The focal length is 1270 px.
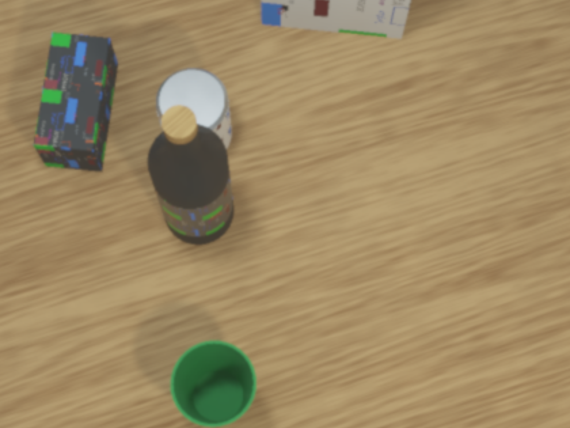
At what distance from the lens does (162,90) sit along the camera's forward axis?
1.30 m

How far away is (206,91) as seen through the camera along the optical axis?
129.6 cm

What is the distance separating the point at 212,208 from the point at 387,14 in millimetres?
305

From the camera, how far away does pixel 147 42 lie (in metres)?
1.43

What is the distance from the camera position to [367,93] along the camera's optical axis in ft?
4.64

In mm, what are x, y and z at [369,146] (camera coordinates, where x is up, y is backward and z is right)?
(75, -1398, 94)

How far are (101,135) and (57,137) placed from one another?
55mm

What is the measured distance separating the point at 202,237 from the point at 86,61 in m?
0.22

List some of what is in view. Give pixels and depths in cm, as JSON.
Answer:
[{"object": "box", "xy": [76, 102], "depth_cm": 132.6}, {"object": "cup", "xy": [213, 383], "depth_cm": 132.7}, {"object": "bottle", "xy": [192, 178], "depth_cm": 116.5}]

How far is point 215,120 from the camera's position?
128.8cm

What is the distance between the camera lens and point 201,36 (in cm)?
142.9

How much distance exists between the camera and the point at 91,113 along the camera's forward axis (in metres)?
1.32

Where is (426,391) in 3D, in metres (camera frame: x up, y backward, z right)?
(-0.186, -1.330, 0.149)

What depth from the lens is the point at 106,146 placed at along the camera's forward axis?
139.5cm
